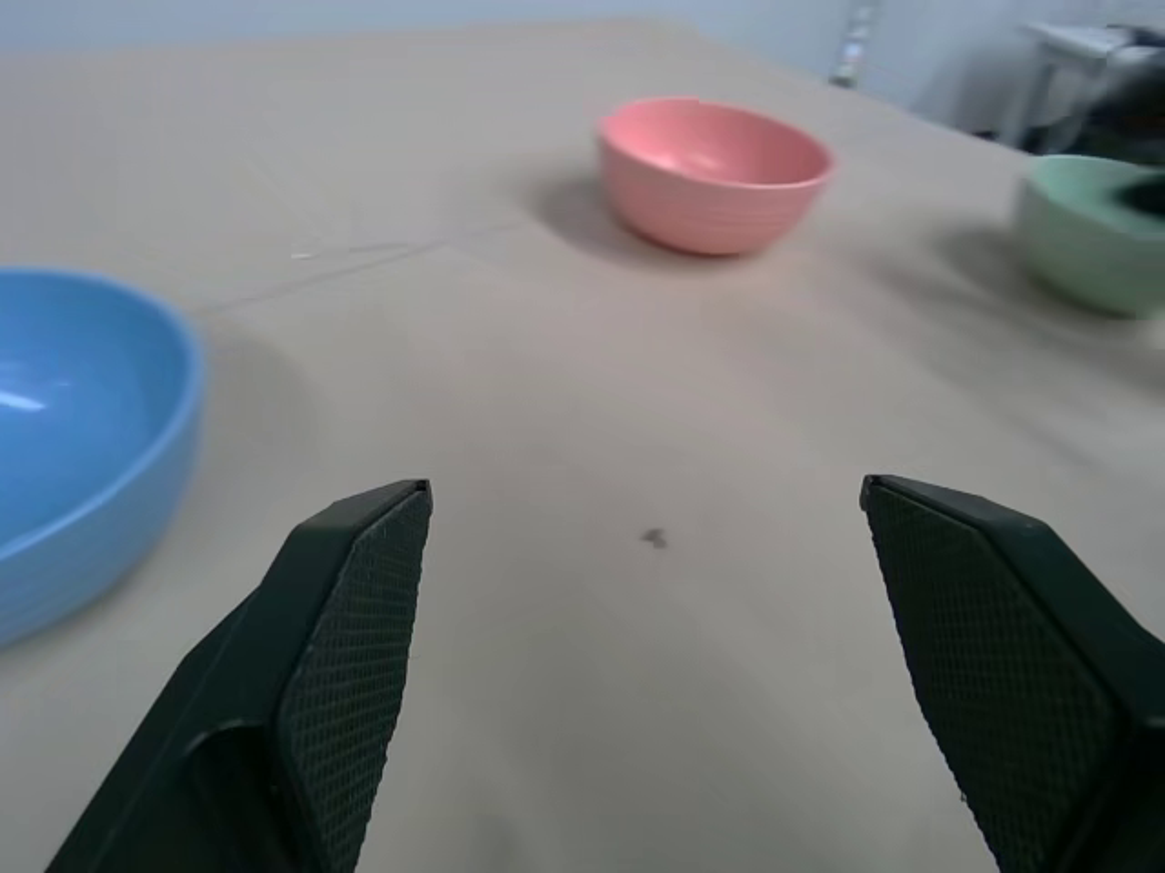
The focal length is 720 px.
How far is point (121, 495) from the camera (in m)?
0.172
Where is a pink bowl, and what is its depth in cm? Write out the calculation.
Position in the image: (698, 204)
Opposite edges: (601, 151), (810, 203)
Size in pixels = √((810 - 601)² + (203 - 151)²) = 215 px
Actual size ≈ 11.4 cm
Distance = focal length × actual size / size in pixels = 720 × 11.4 / 215 = 38.2 cm
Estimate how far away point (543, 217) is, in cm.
43.1
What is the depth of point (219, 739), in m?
0.056
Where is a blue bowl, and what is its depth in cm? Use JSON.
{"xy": [115, 417], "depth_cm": 23.2}
